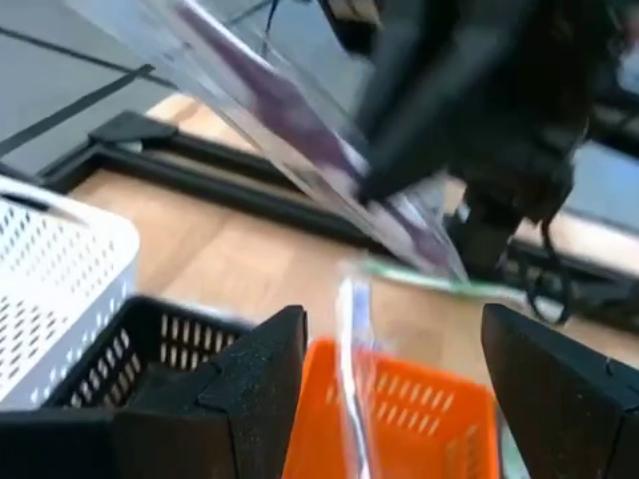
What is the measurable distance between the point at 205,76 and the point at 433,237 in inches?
3.56

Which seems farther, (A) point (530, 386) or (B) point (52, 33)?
(B) point (52, 33)

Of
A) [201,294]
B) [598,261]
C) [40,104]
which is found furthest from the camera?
[40,104]

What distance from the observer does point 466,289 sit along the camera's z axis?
0.380 m

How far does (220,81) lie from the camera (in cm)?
10.5

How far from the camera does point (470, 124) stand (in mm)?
127

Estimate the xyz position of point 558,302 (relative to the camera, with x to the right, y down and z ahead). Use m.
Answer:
(0.216, 0.057, 0.373)

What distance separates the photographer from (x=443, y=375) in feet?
0.814

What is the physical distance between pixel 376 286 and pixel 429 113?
265 mm

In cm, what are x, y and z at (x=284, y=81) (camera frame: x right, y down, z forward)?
(-0.8, -3.7, 10.3)

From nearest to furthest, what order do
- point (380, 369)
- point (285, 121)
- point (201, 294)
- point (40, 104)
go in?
1. point (285, 121)
2. point (380, 369)
3. point (201, 294)
4. point (40, 104)

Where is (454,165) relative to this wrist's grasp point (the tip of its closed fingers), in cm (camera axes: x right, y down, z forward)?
(2.4, -4.3, 2.5)

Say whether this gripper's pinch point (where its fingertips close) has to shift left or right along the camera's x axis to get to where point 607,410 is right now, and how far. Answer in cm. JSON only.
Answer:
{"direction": "right", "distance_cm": 2.3}

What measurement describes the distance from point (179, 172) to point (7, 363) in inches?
8.19

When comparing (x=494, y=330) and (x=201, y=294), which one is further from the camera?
(x=201, y=294)

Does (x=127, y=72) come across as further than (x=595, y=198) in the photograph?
Yes

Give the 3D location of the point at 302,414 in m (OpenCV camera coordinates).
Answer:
(-0.010, 0.106, 0.261)

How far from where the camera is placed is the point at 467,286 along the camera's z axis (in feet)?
1.252

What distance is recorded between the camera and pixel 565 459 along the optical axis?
0.226 ft

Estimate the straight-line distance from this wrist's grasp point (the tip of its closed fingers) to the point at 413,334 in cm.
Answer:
24.6

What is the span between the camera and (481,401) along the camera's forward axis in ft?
0.798

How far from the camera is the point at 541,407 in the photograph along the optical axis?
0.249 ft

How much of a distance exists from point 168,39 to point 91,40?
3.001 m

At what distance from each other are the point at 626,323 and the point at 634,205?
7.787 feet

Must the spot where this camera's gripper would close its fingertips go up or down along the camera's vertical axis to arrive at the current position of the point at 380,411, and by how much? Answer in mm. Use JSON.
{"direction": "down", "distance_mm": 89}

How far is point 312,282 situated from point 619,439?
1.019ft

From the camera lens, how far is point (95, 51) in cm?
249.3
